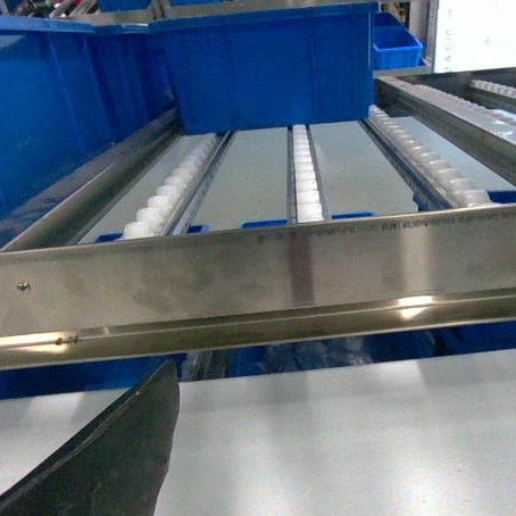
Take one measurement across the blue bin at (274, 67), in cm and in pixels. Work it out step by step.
Real span ≈ 31.6 cm
Endpoints: (171, 77), (370, 59)
Span in the image = √((370 − 171)² + (77 − 59)²) = 200 px
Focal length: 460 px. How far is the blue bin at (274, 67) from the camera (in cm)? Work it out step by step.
Depth = focal length × real span / span in the image = 460 × 31.6 / 200 = 72.7 cm
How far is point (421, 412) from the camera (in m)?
0.388
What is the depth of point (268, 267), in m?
0.313
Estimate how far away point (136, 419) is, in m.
0.081
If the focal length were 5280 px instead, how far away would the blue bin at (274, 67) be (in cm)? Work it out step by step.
Depth = focal length × real span / span in the image = 5280 × 31.6 / 200 = 834.2 cm
